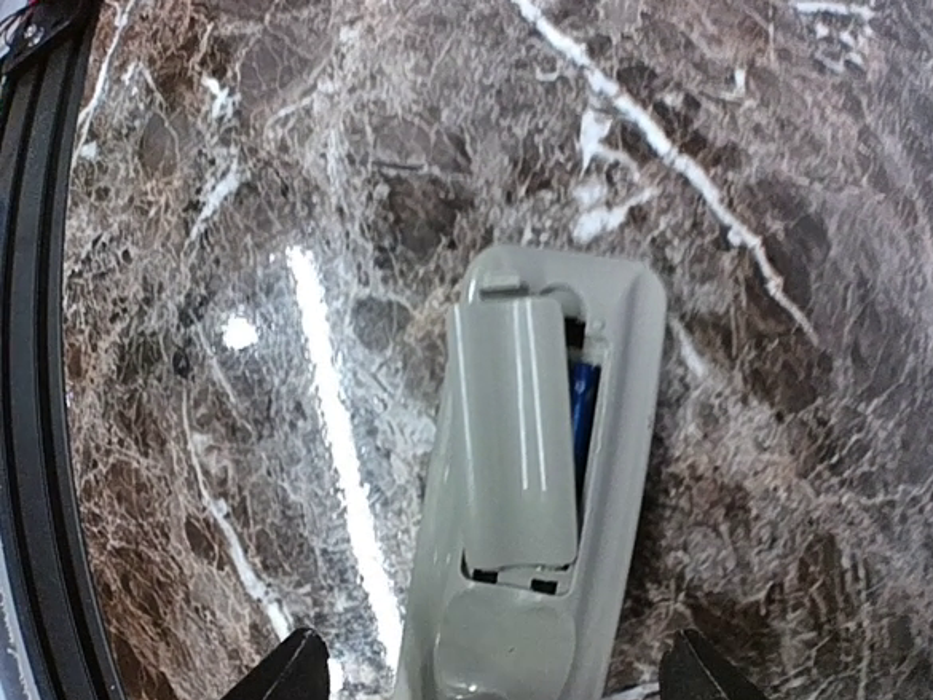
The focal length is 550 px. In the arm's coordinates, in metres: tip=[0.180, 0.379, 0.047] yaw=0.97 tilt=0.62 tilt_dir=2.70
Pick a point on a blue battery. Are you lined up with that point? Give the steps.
Blue battery: at (582, 373)
Where the gripper would land if lowered straight down: (506, 636)
Error right in the image ≈ 0.018 m
Error up in the image ≈ 0.057 m
Image right, in the arm's axes = (cos(yaw), sin(yaw)) = (cos(0.97), sin(0.97)) = (0.565, 0.825)
Image up, in the arm's axes = (-sin(yaw), cos(yaw)) = (-0.825, 0.565)
Move = error right × image right + error up × image up = 0.018 × (0.565, 0.825) + 0.057 × (-0.825, 0.565) = (-0.037, 0.047) m
Goal = tip + move = (0.180, 0.379) + (-0.037, 0.047) = (0.143, 0.426) m
Length of the move = √((-0.037)² + 0.047²) = 0.060 m
Lined up (within 0.02 m)? 0.060 ≥ 0.02, so no
